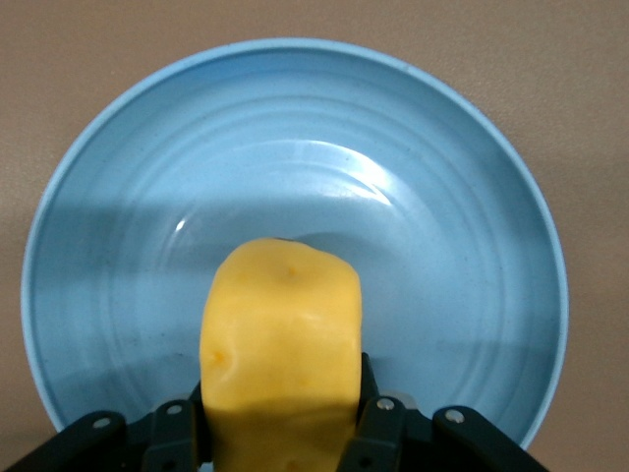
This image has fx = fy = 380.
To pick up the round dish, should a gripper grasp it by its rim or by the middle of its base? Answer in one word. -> Rim
how far behind the spot at pixel (228, 413), depth-wise, is the spot at pixel (141, 394)? Round it. -> 5 cm
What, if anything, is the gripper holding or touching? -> The gripper is holding a smooth, rounded yellow object between its black fingers.
Judging by depth only, is the point at (281, 333) nearer to the viewer than the plate at (442, 197)? True or false? -> true
Depth of the spot at pixel (418, 221) from the viewer? Round it. -> 15 cm
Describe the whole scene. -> A round, glossy blue dish with concentric rings sits on a plain brown surface. A smooth, rounded yellow object is between two black gripper fingers at the bottom of the view, in front of the dish. Light reflects off the dish, and part of it is in shadow.
depth from camera for the spot at pixel (13, 235)
Round it. -> 16 cm
